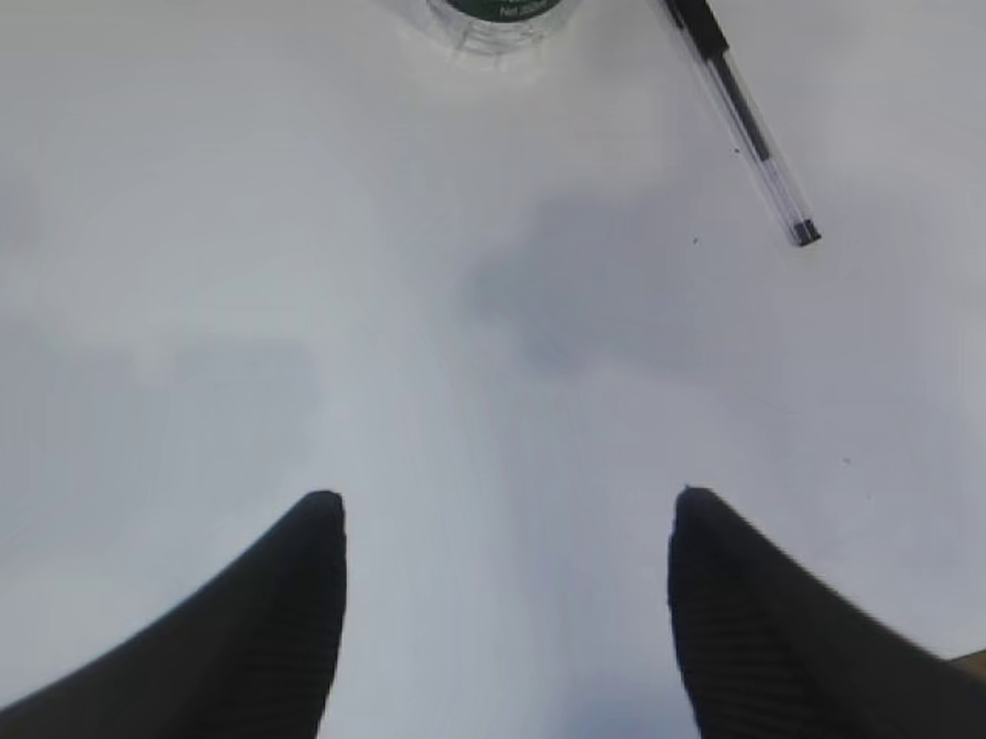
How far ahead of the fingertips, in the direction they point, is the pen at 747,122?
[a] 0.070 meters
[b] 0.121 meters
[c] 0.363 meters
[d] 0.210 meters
d
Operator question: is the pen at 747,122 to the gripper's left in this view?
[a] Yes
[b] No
b
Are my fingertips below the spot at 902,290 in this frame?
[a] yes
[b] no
a
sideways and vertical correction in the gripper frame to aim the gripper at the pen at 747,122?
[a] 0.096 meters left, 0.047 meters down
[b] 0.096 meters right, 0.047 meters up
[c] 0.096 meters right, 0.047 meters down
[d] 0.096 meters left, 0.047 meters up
b
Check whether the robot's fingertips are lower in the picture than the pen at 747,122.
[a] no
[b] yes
b
